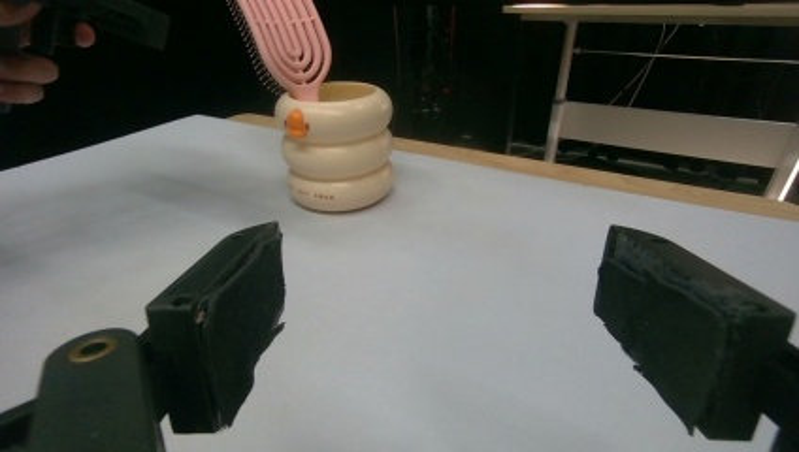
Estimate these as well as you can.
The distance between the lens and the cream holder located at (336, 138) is 33 cm.
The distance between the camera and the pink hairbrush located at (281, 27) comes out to 31 cm.
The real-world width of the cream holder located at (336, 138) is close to 9 cm.
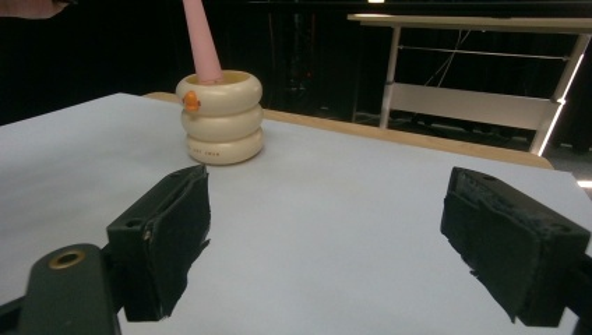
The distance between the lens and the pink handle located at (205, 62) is 35 cm.
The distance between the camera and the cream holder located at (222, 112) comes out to 34 cm.
